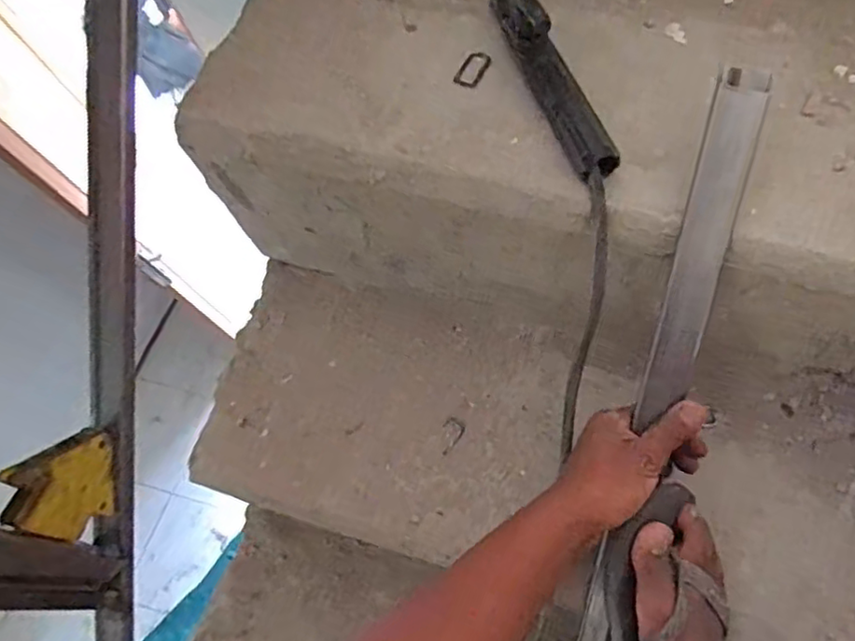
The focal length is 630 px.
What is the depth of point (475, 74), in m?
0.51
